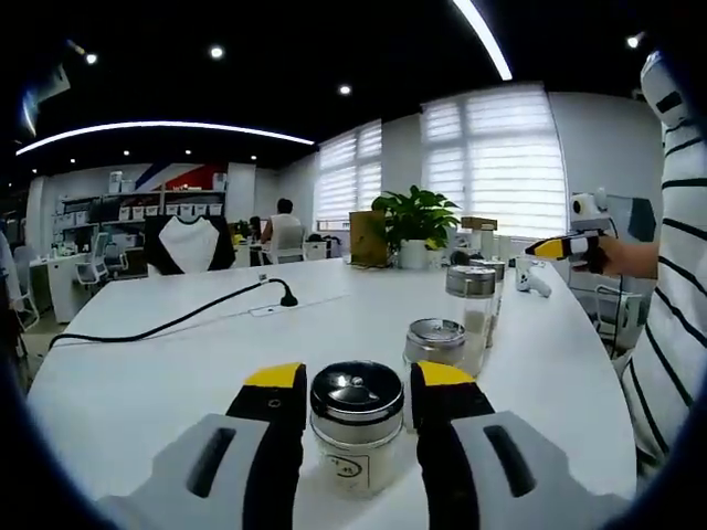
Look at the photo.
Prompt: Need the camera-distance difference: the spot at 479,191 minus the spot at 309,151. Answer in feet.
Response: -7.2

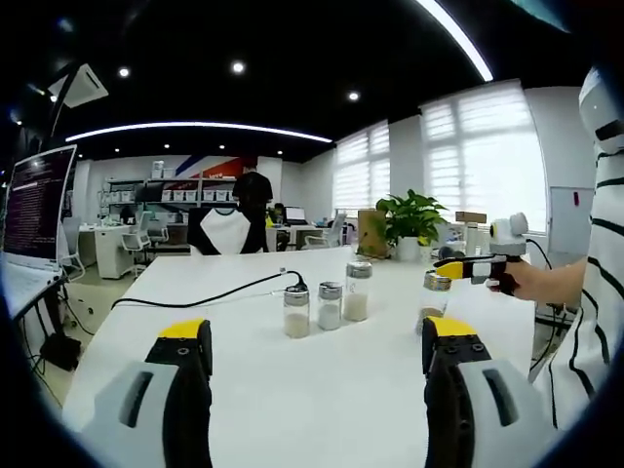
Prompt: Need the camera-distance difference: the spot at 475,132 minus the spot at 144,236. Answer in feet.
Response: -1.8

